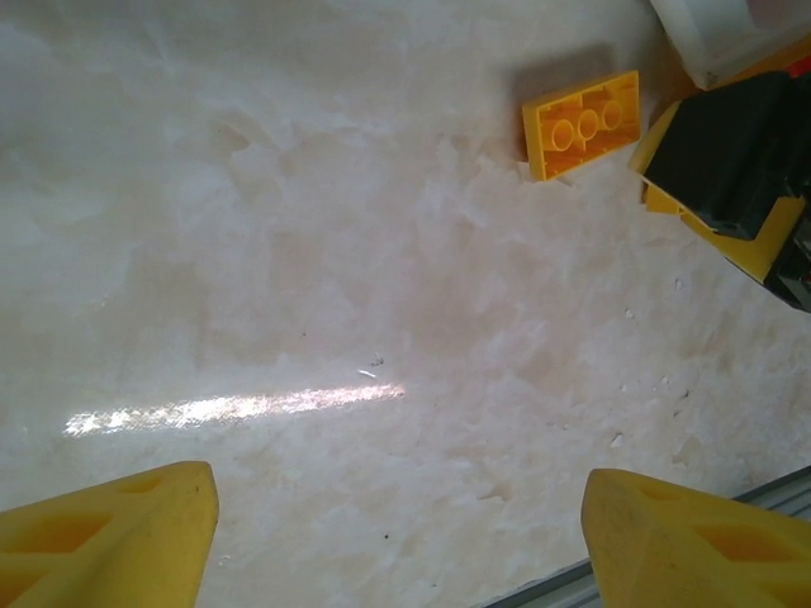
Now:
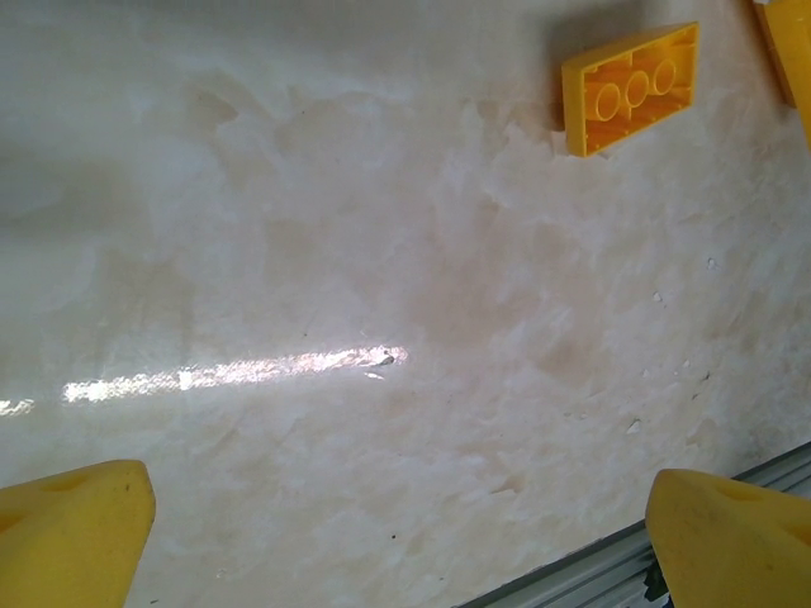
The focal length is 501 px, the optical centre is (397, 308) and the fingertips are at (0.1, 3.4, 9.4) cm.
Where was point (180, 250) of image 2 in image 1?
[199, 254]
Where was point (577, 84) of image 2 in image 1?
[534, 120]
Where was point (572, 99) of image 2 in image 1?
[532, 133]
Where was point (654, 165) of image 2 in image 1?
[614, 192]
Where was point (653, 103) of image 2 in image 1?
[603, 136]
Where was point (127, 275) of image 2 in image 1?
[154, 275]
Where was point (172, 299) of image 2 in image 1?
[191, 297]
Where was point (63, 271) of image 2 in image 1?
[104, 271]
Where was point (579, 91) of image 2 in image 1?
[536, 126]
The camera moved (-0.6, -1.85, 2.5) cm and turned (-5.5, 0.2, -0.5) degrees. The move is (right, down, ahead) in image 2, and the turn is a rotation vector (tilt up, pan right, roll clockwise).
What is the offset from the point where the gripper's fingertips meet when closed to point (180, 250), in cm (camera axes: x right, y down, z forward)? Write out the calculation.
Match in image 1: (199, 254)
Lens distortion: small
Without the rotation = (199, 254) rotated by (5.5, -0.2, 0.5) degrees = (195, 203)
Parallax in y = 203 - 250 = -47 px
Pixels from centre = 203 - 308 = -105 px
Depth = (focal length * move down - pixels from centre * move ahead) / parallax = (501 * (-1.85) - (-105) * 2.5) / (-47) = (-926.85 - (-262.5)) / (-47) = -664.35 / (-47) = 14.1 cm
Right of the camera = (x - centre x) * depth / focal length = (180 - 397) * 14.1 / 501 = -6.1 cm
Down from the camera = (y - centre y) * depth / focal length = (250 - 308) * 14.1 / 501 = -1.6 cm
From the fingertips = (right, down, depth) - fingertips = (-6.1, -1.6, 14.1) - (0.1, 3.4, 9.4) = (-6.2, -5.0, 4.7) cm
Between the fingers? no
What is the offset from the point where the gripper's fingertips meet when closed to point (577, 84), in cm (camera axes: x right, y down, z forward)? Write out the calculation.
Match in image 1: (534, 120)
Lens distortion: small
Without the rotation = (534, 120) rotated by (5.5, -0.2, 0.5) degrees = (540, 64)
Parallax in x = 540 - 577 = -37 px
Pixels from centre = 540 - 397 = 143 px
Depth = (focal length * move right - pixels from centre * move ahead) / parallax = (501 * (-0.6) - 143 * 2.5) / (-37) = (-300.6 - 357.5) / (-37) = -658.1 / (-37) = 17.8 cm
Right of the camera ~ 6.5 cm
Down from the camera ~ -8.1 cm
From the fingertips = (right, down, depth) - fingertips = (6.5, -8.1, 17.8) - (0.1, 3.4, 9.4) = (6.4, -11.5, 8.4) cm
Between the fingers? no
